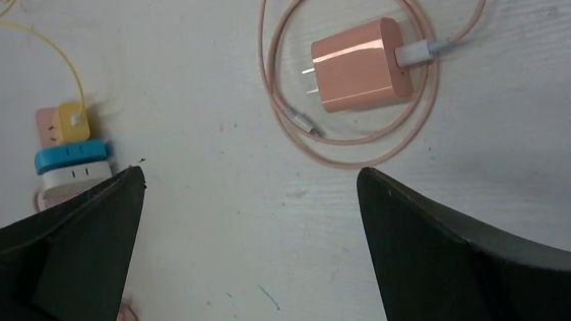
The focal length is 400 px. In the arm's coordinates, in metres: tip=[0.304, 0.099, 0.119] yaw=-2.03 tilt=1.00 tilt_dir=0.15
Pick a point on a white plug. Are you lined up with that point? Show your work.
White plug: at (66, 182)
Going straight down, the gripper lands at: (377, 142)
Offset right in the picture ~ -0.275 m
Offset up in the picture ~ -0.059 m
Picture right, in the arm's axes = (cos(yaw), sin(yaw)) = (cos(-2.03), sin(-2.03)) = (-0.443, -0.896)
Picture up, in the arm's axes = (-sin(yaw), cos(yaw)) = (0.896, -0.443)
Move = offset right * picture right + offset up * picture up = -0.275 * (-0.443, -0.896) + (-0.059) * (0.896, -0.443) = (0.069, 0.273) m
New position = tip + move = (0.304, 0.099) + (0.069, 0.273) = (0.373, 0.372) m
Distance to move = sqrt(0.069**2 + 0.273**2) = 0.282 m
Lined up (within 0.02 m)? 0.282 >= 0.02, so no
